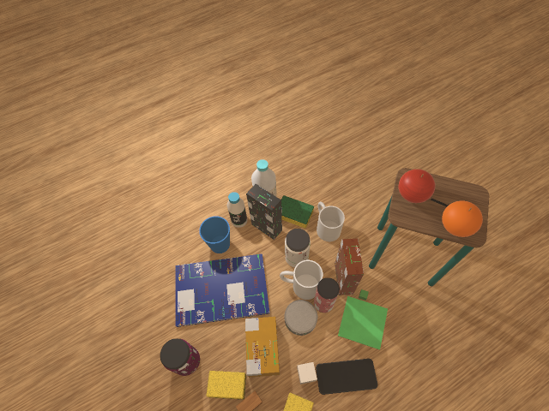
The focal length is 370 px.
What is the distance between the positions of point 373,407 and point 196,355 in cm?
43.5

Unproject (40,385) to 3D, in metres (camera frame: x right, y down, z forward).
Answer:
(-0.575, 0.444, 0.923)

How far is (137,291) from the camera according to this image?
103.5 centimetres

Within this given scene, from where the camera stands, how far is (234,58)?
1507 mm

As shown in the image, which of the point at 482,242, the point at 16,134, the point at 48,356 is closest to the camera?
the point at 482,242

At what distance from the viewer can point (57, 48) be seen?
1571 mm

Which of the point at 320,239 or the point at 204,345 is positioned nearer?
the point at 204,345

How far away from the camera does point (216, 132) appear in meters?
1.315

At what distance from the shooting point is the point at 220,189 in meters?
1.195

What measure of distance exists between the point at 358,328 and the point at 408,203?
360 mm

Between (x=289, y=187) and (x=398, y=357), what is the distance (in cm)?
56.9

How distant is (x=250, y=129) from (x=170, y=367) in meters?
0.809

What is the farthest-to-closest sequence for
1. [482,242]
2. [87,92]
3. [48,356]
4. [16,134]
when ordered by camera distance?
[87,92] → [16,134] → [48,356] → [482,242]

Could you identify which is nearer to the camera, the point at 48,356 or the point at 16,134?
the point at 48,356

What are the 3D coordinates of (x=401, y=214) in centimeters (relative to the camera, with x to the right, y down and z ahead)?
(27.6, 2.0, 81.2)

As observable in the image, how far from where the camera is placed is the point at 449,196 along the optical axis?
2.728 ft

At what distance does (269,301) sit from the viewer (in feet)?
3.314

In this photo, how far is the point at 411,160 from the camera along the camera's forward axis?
1230 mm

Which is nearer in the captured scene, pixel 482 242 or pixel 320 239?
pixel 482 242

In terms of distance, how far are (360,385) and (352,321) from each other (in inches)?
5.97

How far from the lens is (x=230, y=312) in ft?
3.234

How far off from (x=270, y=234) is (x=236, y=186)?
21.7cm

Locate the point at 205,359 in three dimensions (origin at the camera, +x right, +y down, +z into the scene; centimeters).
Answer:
(-17.4, 38.7, 94.2)
